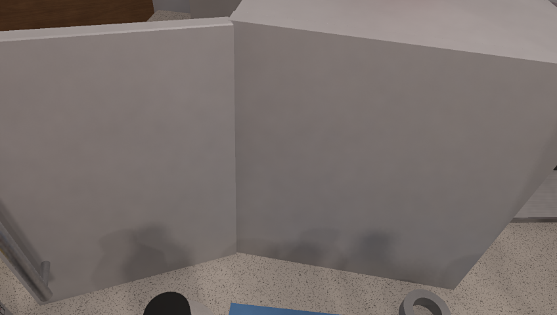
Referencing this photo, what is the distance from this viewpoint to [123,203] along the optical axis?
1.095 ft

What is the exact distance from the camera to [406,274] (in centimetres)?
43.8

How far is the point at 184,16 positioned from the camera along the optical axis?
3.284 feet

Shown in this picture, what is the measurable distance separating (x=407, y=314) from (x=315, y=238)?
0.129m

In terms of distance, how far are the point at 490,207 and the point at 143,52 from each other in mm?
333

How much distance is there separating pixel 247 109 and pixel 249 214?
0.469ft

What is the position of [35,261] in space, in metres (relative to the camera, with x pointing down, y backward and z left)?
(0.100, -0.345, 0.234)

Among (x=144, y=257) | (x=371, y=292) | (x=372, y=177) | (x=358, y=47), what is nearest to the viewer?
(x=358, y=47)

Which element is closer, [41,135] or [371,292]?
[41,135]

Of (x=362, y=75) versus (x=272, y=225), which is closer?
(x=362, y=75)

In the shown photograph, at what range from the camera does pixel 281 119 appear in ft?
1.021

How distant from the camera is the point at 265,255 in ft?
1.499

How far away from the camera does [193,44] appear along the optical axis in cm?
25.7

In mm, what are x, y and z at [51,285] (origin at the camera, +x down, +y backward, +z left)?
(134, -376, 238)

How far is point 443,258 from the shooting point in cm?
40.7

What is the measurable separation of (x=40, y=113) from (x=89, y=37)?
6.9 centimetres

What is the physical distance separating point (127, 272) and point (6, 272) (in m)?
0.148

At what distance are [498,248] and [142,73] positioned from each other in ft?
1.652

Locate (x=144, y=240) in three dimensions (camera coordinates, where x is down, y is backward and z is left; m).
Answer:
(0.088, -0.379, 0.141)

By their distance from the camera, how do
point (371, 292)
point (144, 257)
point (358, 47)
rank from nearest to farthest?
point (358, 47)
point (144, 257)
point (371, 292)

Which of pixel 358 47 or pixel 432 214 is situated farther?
pixel 432 214

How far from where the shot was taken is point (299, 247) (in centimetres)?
43.3

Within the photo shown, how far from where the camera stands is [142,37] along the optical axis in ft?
0.791
